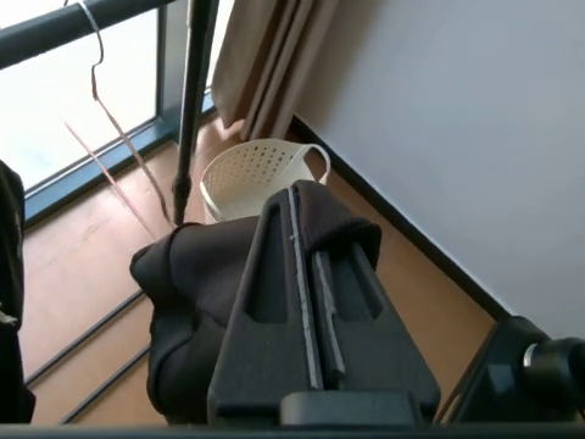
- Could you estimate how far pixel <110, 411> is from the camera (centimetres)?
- The camera is 118.8 centimetres from pixel <110, 411>.
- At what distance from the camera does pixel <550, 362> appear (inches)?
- About 20.9 inches from the camera.
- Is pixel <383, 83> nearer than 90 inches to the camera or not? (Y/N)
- Y
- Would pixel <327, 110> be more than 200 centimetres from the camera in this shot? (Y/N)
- N
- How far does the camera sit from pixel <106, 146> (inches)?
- That's 60.9 inches.
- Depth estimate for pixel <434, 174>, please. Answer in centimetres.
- It's 154.8 centimetres away.
